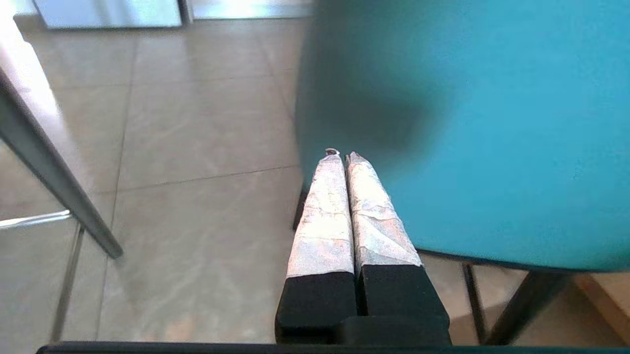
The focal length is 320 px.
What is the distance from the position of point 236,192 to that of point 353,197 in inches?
36.31

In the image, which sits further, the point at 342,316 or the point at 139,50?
the point at 139,50

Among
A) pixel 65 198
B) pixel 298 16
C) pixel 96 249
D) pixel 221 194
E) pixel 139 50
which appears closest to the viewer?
pixel 65 198

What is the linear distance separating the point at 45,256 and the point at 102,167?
1.036ft

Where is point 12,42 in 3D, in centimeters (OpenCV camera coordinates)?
(-136.1, -62.3, 140.8)

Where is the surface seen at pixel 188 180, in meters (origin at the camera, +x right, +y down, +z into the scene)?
(-0.403, -0.002, 1.004)

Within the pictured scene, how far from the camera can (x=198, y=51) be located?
5.131 feet

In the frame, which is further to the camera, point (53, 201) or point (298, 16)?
point (298, 16)

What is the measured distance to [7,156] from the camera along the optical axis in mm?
973

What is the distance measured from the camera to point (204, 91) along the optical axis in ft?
4.41

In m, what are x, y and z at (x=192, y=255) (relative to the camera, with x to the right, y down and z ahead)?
(-0.324, 0.197, 0.832)

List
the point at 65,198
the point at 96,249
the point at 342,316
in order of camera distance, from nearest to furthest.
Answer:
the point at 342,316 < the point at 65,198 < the point at 96,249

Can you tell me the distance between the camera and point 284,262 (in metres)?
0.83

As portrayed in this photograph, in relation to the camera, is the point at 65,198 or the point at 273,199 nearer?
the point at 65,198

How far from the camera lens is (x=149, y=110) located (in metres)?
1.21

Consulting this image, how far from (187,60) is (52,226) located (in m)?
0.96

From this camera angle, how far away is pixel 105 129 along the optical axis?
111.7 centimetres

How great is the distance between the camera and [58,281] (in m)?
0.74

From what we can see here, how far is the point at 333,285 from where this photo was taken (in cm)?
7.8

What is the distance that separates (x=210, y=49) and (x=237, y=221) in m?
1.07

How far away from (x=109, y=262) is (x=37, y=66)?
1.09m

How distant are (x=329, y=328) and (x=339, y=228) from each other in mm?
34

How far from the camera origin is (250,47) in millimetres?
1655
